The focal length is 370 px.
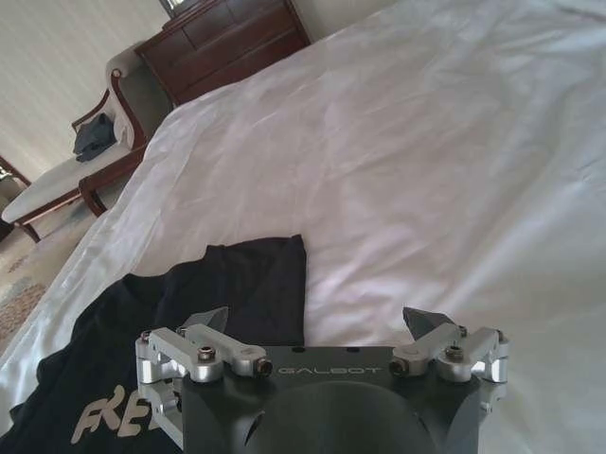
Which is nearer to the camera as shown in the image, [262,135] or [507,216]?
[507,216]

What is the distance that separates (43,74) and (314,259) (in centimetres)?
387.6

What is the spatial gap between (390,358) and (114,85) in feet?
9.77

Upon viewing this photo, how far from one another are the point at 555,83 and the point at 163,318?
620mm

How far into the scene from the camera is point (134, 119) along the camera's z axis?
2.76m

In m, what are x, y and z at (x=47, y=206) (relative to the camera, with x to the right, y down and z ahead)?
(-2.228, -0.203, 3.268)

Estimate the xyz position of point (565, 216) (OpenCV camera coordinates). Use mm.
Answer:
(256, -13, 351)

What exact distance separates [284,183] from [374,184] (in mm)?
178

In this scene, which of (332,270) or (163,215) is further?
(163,215)

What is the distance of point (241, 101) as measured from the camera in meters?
1.14

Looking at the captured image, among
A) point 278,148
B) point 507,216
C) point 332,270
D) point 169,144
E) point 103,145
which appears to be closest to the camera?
point 507,216

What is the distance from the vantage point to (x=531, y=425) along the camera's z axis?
245 mm

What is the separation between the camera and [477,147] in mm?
478

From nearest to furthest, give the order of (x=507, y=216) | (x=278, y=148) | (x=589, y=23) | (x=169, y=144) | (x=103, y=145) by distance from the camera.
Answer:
(x=507, y=216) < (x=589, y=23) < (x=278, y=148) < (x=169, y=144) < (x=103, y=145)

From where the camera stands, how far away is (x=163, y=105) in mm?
3166

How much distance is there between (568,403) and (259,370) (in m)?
0.24

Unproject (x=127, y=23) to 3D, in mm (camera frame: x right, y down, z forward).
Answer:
(-1402, -1695, 3011)

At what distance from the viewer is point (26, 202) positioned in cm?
324.0

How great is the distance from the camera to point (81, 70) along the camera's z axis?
127.49 inches

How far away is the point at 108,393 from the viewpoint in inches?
17.92

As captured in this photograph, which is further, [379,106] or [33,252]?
[33,252]

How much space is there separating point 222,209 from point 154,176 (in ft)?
1.46

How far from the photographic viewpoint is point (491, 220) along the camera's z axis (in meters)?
0.39
